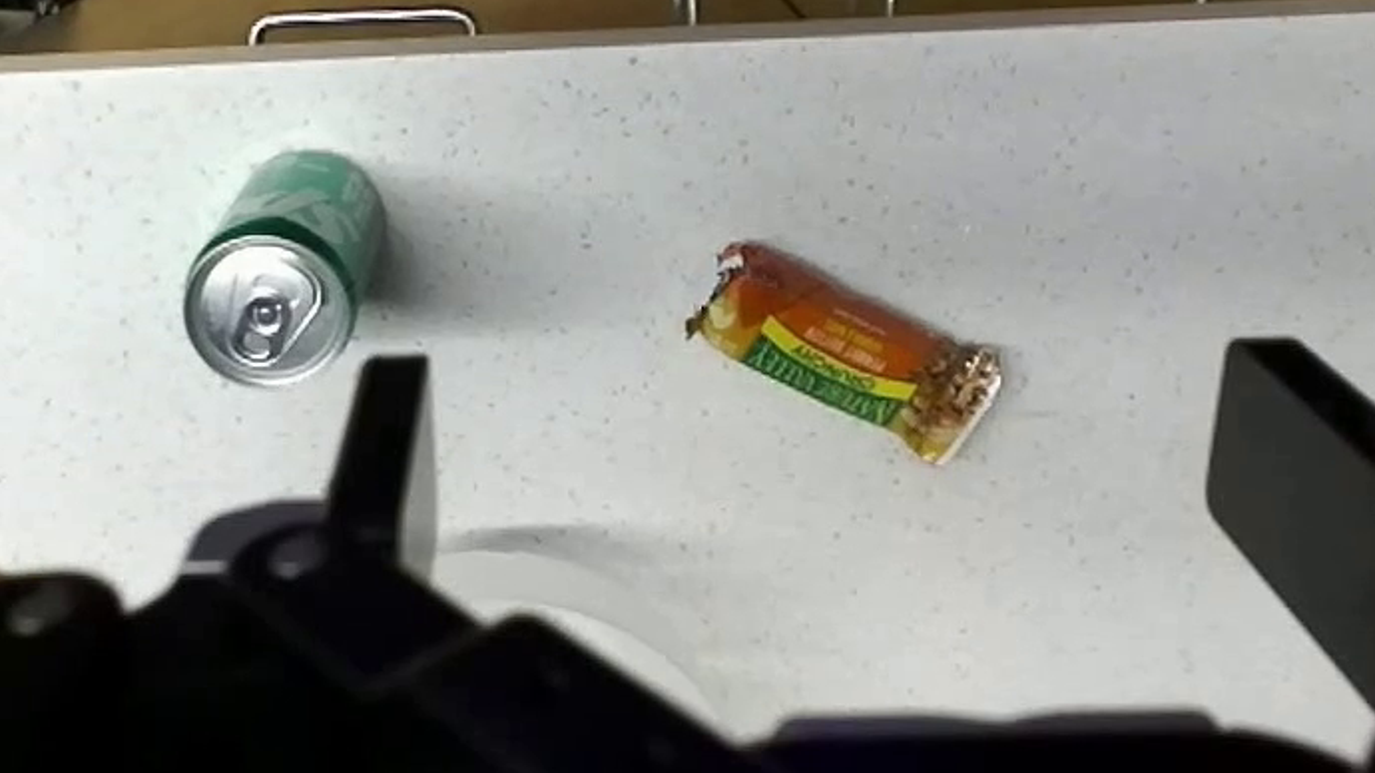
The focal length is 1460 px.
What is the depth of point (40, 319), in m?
0.579
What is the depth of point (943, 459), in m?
0.603
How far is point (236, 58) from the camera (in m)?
0.554
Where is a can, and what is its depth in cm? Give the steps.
Location: (285, 263)
Opposite edges: (216, 233), (358, 304)
Span in the image = √((358 − 216)² + (304 − 233)²) = 159 px
Actual span ≈ 5.1 cm
Distance = focal length × actual span / span in the image = 1460 × 5.1 / 159 = 46.8 cm
